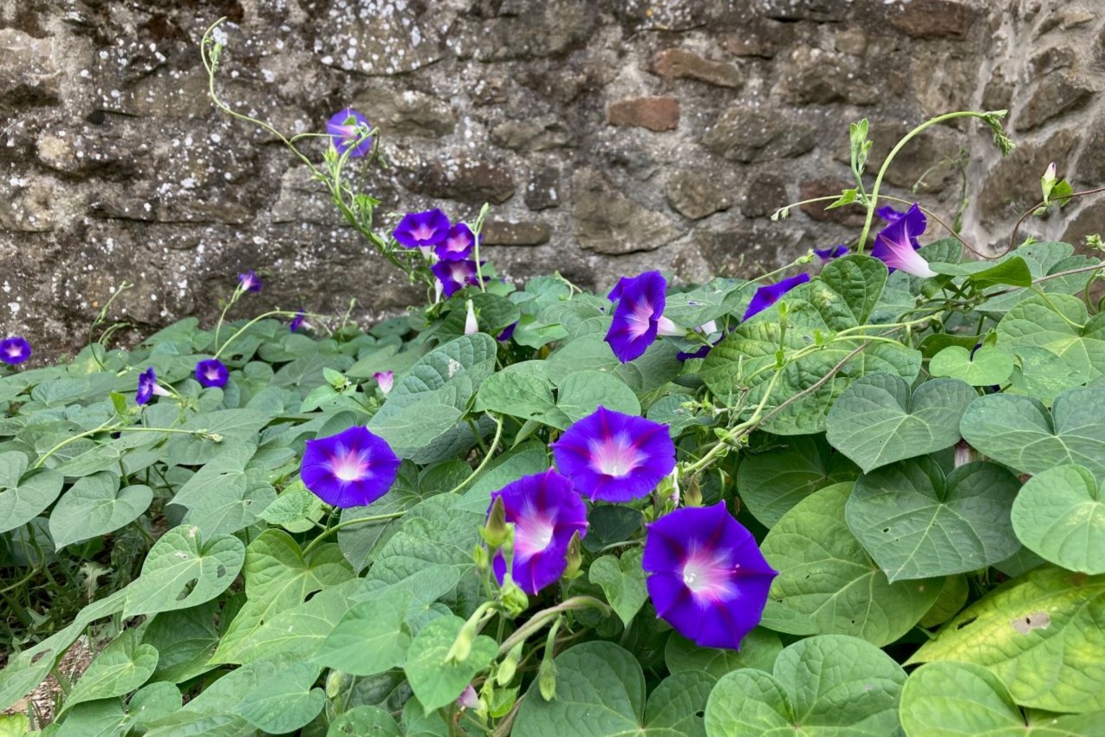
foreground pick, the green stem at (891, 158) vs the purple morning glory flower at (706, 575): the purple morning glory flower
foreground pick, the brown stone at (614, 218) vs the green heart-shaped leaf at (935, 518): the green heart-shaped leaf
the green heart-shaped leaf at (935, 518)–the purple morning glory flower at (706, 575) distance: 0.14 meters
